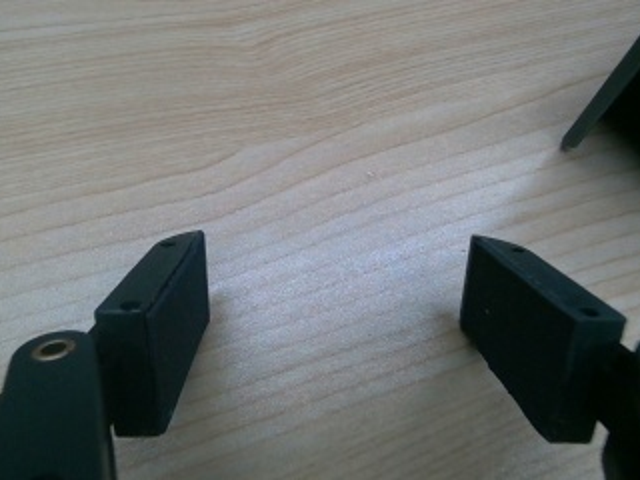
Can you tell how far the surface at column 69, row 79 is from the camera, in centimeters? 14.7 centimeters.
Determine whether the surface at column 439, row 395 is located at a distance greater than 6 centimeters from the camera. Yes.
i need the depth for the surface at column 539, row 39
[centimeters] 17.2 centimeters.
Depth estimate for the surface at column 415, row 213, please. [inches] 5.1 inches.
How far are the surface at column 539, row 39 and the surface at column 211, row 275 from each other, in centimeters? 15.4 centimeters.
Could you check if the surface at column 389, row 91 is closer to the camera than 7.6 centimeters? No.
